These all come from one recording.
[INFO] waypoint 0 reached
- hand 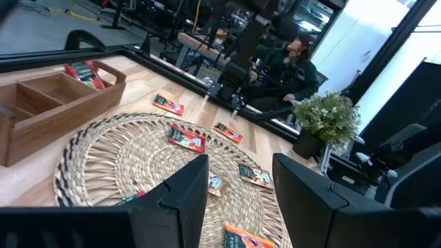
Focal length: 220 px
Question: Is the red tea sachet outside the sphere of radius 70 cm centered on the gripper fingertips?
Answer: No

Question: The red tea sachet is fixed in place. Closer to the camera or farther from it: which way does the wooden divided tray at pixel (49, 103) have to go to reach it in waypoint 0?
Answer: farther

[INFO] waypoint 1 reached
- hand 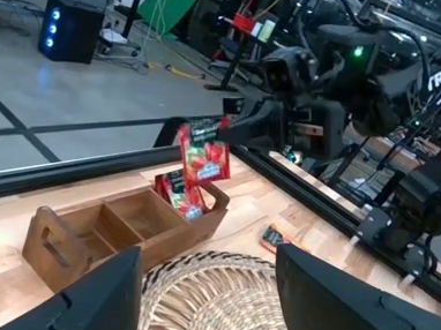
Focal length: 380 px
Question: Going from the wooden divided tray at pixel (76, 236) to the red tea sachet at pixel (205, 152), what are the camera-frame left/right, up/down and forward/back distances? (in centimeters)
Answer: 11.5 right, 8.4 up, 10.9 forward

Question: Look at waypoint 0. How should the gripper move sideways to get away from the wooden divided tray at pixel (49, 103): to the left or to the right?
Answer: right

